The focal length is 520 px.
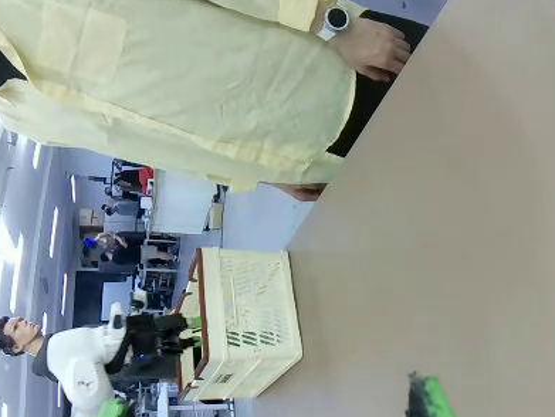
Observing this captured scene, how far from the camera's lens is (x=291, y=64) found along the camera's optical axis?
803mm

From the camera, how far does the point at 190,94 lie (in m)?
0.800

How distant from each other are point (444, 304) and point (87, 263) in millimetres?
5152

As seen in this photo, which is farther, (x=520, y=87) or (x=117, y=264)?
(x=117, y=264)

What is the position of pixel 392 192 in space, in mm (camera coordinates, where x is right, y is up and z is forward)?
(167, 25, 740)

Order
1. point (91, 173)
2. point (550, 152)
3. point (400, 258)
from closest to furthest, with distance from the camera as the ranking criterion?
point (550, 152) < point (400, 258) < point (91, 173)

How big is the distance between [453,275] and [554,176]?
0.185 meters

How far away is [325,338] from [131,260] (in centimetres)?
461.6

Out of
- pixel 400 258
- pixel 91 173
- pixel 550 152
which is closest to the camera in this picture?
pixel 550 152

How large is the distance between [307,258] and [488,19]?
2.008 feet

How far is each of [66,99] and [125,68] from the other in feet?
0.373

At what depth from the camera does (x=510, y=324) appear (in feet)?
1.563

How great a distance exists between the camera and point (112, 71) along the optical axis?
2.494ft

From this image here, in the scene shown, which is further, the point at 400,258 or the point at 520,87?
the point at 400,258

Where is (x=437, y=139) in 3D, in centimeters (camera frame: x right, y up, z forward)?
(20.3, 9.0, 63.5)

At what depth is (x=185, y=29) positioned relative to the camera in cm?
74.8

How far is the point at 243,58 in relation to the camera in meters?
0.785

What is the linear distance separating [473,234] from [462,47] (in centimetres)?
23.3

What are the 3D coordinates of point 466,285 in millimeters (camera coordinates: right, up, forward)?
(214, -84, 554)

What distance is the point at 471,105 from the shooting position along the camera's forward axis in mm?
574

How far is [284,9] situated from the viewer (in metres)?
0.711

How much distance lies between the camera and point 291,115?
0.854 metres

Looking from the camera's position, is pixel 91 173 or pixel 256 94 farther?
pixel 91 173
